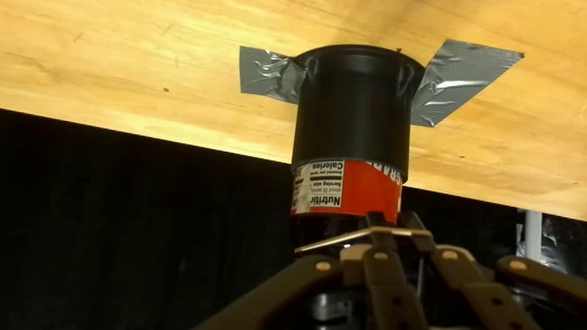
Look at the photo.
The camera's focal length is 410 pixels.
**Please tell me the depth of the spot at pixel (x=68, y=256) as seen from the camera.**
About 56.1 cm from the camera.

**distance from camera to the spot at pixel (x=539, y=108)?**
Depth: 29.7 cm.

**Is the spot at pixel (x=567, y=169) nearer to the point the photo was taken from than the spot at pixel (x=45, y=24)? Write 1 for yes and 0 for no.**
0

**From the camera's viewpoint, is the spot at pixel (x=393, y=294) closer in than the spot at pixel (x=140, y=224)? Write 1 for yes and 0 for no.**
1

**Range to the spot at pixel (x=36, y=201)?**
The camera is 57.0 cm from the spot at pixel (x=36, y=201).

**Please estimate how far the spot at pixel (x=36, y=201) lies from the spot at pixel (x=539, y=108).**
Just about 60.2 cm.

